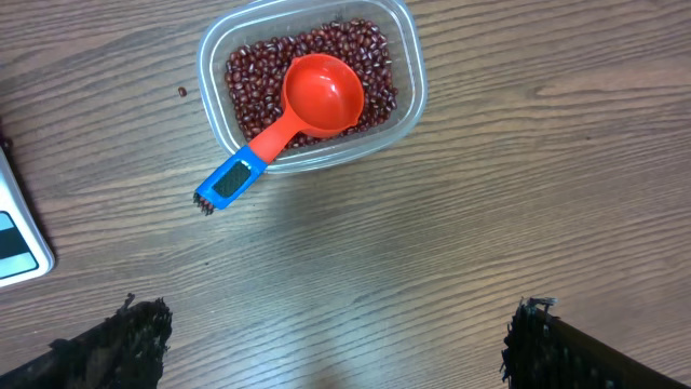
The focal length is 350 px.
1. displacement to the orange scoop at [322, 95], fingertip origin, gripper axes
Left: 1.7cm, up: 2.7cm, forward: 20.7cm.
2. Measured only along the gripper's pointing direction, how far away from the fingertips is the scale at [27, 260]?
17.1cm.
3. How far off is the bowl at [260, 21] from the hand's fingertips?
22.3cm.
4. How far is the scale at [27, 260] displaced sideways from the gripper fingers?
Left: 26.9cm.
